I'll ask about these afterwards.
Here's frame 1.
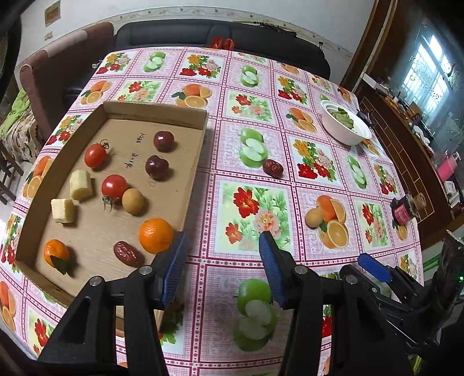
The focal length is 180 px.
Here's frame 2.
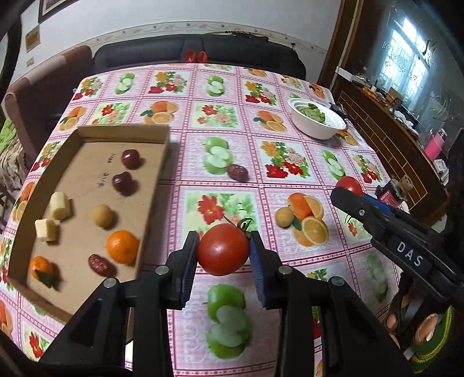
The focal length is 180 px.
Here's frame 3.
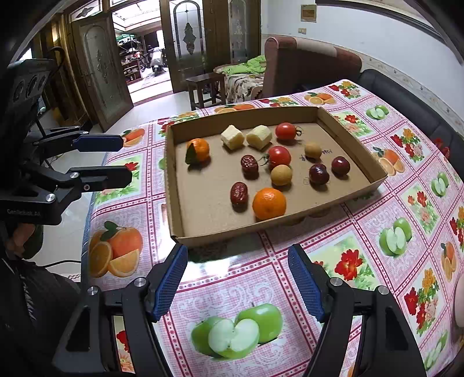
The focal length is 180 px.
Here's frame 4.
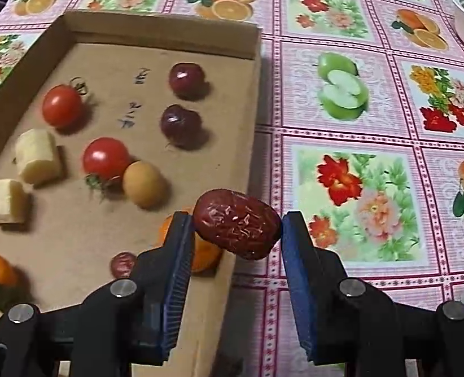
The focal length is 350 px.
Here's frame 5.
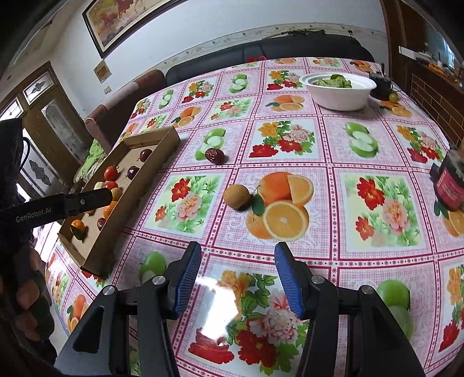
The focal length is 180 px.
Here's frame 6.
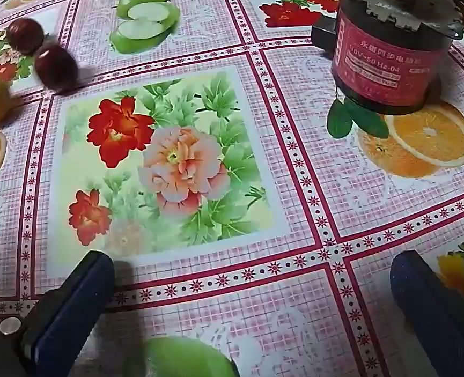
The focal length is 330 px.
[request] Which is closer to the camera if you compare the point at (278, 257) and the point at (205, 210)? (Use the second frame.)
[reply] The point at (278, 257) is closer to the camera.
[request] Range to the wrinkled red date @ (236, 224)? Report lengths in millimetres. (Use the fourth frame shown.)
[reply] Its depth is about 118 millimeters.
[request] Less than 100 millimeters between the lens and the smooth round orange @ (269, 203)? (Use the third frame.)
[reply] no
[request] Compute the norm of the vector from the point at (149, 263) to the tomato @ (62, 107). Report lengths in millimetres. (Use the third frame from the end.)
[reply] Roughly 194 millimeters.
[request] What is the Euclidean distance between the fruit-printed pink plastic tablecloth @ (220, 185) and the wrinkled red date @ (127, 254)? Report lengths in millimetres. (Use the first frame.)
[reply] I'd say 143 millimeters.
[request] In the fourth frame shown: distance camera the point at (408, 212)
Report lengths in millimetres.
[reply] The depth is 235 millimeters.
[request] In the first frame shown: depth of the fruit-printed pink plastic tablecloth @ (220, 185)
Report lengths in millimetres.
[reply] Around 237 millimeters.
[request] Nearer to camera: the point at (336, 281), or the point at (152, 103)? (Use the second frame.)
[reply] The point at (336, 281) is closest.
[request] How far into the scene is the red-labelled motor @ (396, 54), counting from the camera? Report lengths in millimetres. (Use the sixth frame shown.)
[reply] Roughly 116 millimeters from the viewpoint.
